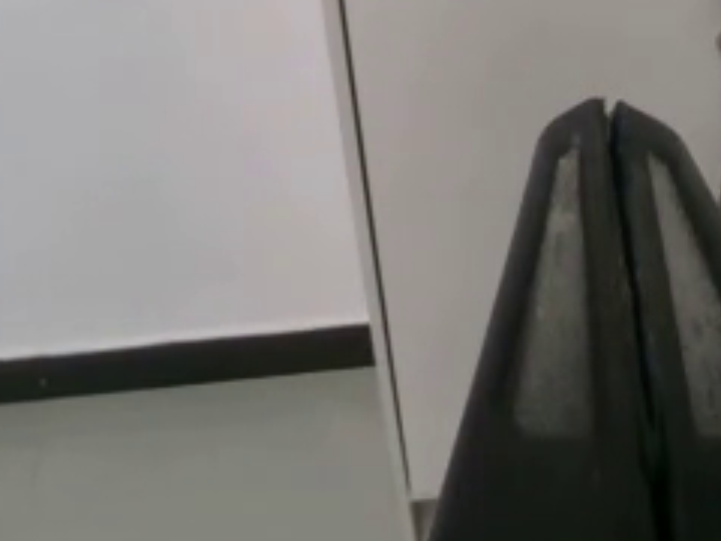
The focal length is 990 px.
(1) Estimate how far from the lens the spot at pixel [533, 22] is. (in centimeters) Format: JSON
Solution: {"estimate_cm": 49.5}
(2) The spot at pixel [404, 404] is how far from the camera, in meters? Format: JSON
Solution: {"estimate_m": 0.724}
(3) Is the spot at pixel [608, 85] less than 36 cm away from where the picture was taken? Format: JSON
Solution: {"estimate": false}
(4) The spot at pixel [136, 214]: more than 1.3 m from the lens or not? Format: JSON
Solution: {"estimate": false}
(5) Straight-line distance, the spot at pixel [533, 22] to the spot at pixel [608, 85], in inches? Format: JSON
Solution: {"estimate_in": 2.5}
